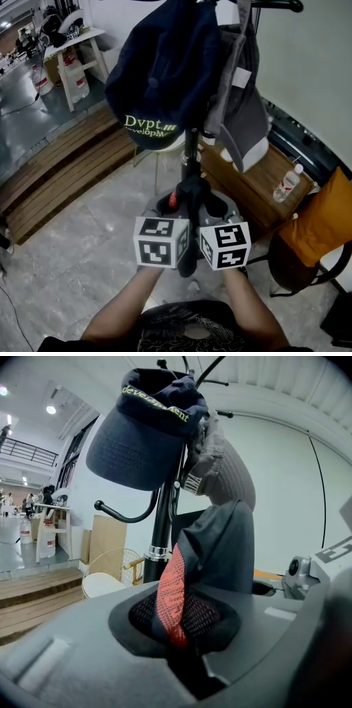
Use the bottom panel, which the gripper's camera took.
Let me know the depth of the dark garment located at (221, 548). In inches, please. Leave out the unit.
3.6

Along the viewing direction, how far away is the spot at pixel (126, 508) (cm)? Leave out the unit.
102.6

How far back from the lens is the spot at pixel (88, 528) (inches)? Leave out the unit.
47.5

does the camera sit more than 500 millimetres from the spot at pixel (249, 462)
yes

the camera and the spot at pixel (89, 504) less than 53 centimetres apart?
no

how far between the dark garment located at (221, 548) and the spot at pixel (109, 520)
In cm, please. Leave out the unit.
127.6

